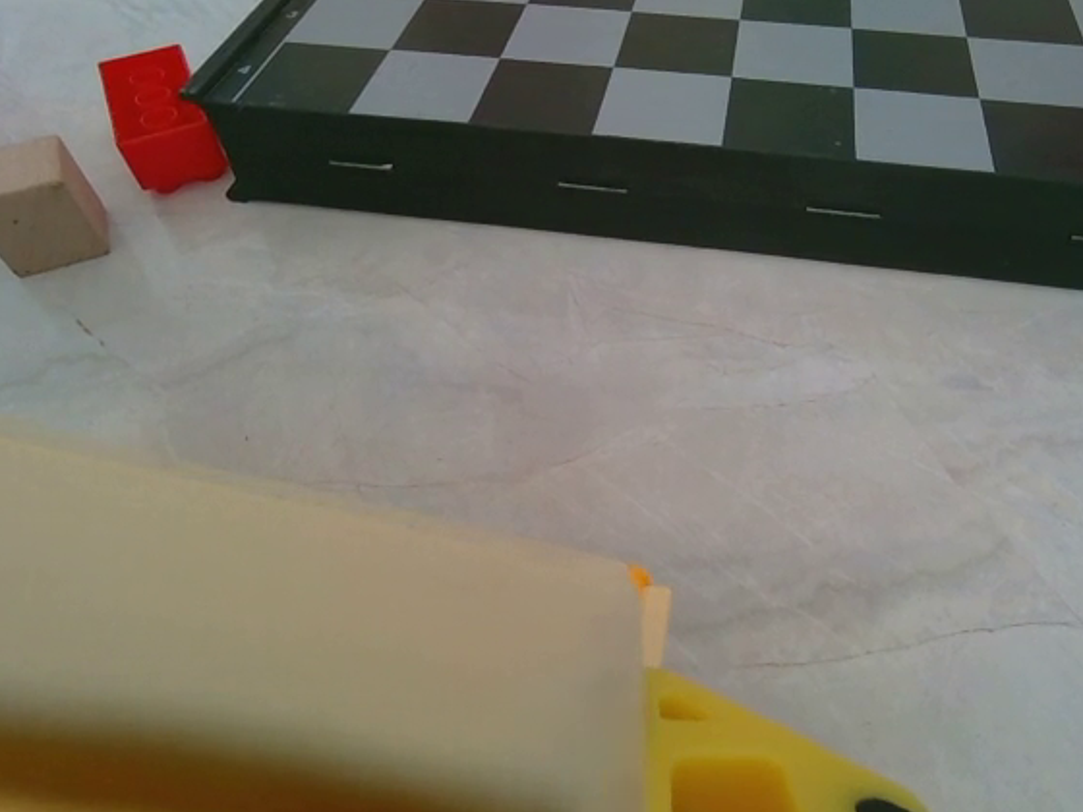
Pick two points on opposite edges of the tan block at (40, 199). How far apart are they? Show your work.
Actual span ≈ 4.1 cm
Opposite edges: (26, 142), (57, 267)
Apparent span = √((57 − 26)² + (267 − 142)²) = 129 px
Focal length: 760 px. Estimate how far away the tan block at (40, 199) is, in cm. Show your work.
Depth = focal length × actual span / apparent span = 760 × 4.1 / 129 = 24.2 cm
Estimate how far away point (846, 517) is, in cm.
19.9
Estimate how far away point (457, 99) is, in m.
0.245
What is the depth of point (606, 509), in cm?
20.1
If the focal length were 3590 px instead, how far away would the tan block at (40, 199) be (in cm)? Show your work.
Depth = focal length × actual span / apparent span = 3590 × 4.1 / 129 = 114.1 cm
